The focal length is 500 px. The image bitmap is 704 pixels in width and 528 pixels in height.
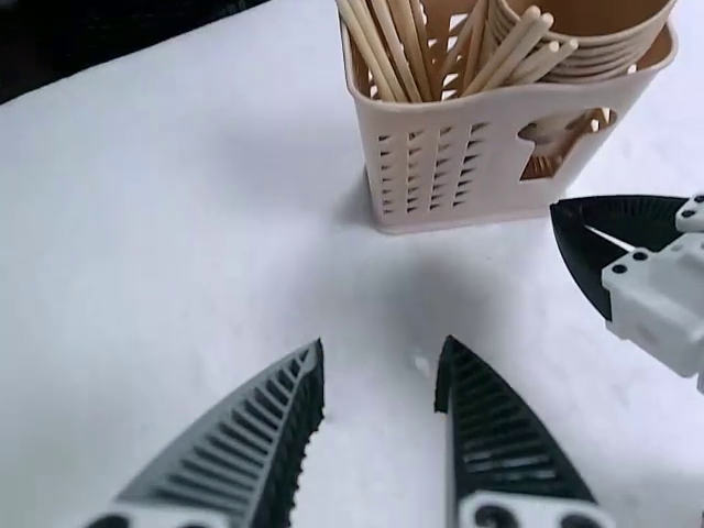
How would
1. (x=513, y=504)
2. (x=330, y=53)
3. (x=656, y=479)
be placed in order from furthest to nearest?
(x=330, y=53), (x=656, y=479), (x=513, y=504)

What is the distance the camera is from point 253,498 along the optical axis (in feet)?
0.272

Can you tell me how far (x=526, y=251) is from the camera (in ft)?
1.116

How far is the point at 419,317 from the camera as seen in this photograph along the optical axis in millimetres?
334

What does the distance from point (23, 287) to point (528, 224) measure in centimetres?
35.7

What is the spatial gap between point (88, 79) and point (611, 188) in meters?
0.395

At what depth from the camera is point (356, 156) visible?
1.192 feet

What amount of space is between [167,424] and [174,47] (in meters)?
0.281

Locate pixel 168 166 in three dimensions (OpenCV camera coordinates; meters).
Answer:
(-0.127, -0.067, 0.370)

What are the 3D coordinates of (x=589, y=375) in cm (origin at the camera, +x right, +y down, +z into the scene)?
(15.8, 7.5, 32.0)

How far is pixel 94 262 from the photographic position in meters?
0.357

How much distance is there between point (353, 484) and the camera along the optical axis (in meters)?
0.313

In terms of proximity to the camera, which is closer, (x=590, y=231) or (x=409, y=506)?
(x=590, y=231)

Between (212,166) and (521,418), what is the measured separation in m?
0.314

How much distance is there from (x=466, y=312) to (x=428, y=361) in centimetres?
4.1

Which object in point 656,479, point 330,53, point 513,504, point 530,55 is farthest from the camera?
point 330,53

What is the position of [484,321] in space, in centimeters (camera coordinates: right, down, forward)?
(9.5, 4.3, 33.1)

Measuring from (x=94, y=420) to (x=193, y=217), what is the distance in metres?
0.151

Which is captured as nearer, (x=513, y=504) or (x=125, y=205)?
(x=513, y=504)

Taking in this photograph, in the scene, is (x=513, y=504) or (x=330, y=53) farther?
(x=330, y=53)

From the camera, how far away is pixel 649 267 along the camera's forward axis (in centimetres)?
19.6

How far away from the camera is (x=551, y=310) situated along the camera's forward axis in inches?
13.01

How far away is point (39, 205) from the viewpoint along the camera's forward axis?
0.370 metres
